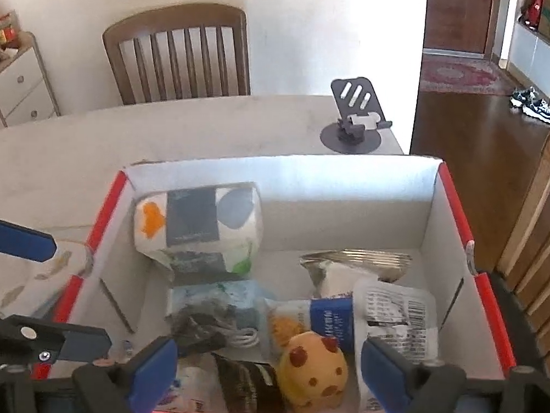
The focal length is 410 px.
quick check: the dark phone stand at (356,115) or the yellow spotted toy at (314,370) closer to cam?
the yellow spotted toy
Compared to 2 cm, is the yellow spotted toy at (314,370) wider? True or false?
true
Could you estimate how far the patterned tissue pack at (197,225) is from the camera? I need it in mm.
329 mm
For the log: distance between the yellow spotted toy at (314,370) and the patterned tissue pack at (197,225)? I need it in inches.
6.1 in
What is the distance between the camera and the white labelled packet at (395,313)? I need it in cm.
28.3 cm
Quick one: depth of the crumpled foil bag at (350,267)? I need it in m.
0.326 m
